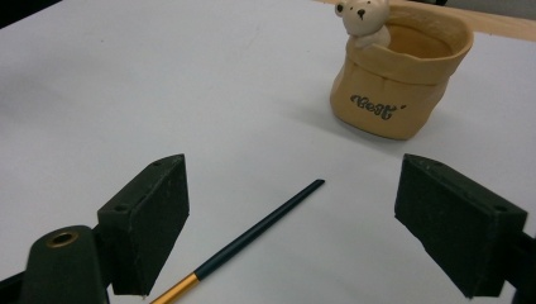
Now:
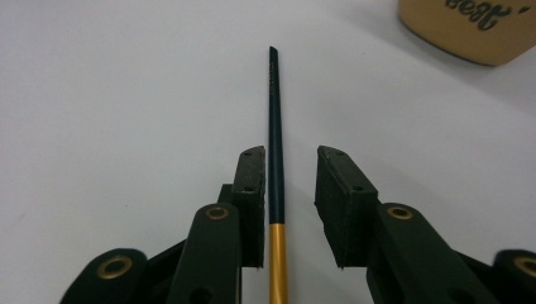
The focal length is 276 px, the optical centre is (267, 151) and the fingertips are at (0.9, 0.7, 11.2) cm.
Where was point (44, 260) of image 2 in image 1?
out of view
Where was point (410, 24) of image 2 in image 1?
[341, 117]
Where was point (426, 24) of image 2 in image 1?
[351, 117]
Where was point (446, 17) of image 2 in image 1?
[361, 113]
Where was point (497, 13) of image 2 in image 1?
[389, 109]
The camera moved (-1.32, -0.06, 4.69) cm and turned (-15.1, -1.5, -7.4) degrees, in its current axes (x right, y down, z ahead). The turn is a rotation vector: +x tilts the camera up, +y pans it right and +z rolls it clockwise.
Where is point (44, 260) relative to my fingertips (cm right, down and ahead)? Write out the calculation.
In image 1: out of view, so can't triangulate
Estimated depth ≈ 12.6 cm
Right of the camera = (x − centre x) × depth / focal length = (44 − 267) × 12.6 / 276 = -10.2 cm
Down from the camera = (y − centre y) × depth / focal length = (260 − 151) × 12.6 / 276 = 5.0 cm
Offset = (right, down, depth) − fingertips = (-10.2, 5.0, 12.6) − (0.9, 0.7, 11.2) = (-11.1, 4.3, 1.4) cm
Between the fingers? no
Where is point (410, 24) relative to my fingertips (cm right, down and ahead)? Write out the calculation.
In image 1: (341, 117)
Lens distortion: small
Corrected for the turn = (341, 117) rotated by (15.1, 1.5, 7.4) degrees = (363, 50)
Disparity in x = 363 − 410 = -47 px
Pixels from centre = 363 − 267 = 96 px
Depth = (focal length × move right − pixels from centre × move ahead) / disparity = (276 × (-1.32) − 96 × 4.69) / (-47) = (-364.32 − 450.24) / (-47) = -814.56 / (-47) = 17.3 cm
Right of the camera = (x − centre x) × depth / focal length = (410 − 267) × 17.3 / 276 = 9.0 cm
Down from the camera = (y − centre y) × depth / focal length = (24 − 151) × 17.3 / 276 = -8.0 cm
Offset = (right, down, depth) − fingertips = (9.0, -8.0, 17.3) − (0.9, 0.7, 11.2) = (8.1, -8.7, 6.1) cm
Between the fingers? no
